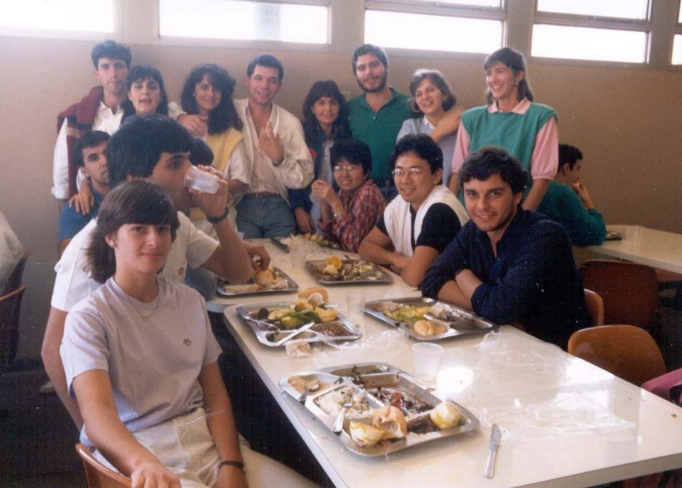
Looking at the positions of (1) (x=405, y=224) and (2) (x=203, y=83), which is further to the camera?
(2) (x=203, y=83)

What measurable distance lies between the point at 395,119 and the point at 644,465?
9.67ft

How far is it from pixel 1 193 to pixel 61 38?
3.36ft

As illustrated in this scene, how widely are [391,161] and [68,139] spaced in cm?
194

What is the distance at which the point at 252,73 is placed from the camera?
3.49 meters

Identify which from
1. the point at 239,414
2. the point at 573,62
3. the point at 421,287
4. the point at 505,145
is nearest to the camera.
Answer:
the point at 421,287

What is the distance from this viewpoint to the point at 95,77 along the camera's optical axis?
3.69 m

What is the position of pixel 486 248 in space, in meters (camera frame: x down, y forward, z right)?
(0.02, 2.17, 0.54)

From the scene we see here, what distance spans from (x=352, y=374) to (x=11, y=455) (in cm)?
196

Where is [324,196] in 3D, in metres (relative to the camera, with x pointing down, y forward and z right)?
(-0.26, 3.28, -0.09)

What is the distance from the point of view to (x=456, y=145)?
356cm

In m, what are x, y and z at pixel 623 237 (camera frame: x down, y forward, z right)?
(-0.04, 3.83, 1.83)

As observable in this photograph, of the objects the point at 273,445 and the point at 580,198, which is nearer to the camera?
the point at 273,445

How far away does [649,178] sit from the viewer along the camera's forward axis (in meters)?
5.18

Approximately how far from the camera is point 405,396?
4.49ft

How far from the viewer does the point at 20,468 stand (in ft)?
8.20

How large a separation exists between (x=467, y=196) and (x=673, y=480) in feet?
3.70

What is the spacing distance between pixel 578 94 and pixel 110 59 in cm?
360

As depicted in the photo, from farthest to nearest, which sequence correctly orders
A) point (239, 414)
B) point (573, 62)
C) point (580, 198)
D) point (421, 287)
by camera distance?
point (573, 62) > point (580, 198) > point (239, 414) > point (421, 287)

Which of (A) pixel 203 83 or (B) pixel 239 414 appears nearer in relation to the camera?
(B) pixel 239 414

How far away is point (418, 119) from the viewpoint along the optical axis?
12.1 feet

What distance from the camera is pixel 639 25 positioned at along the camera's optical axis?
502cm

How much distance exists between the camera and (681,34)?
5094 millimetres
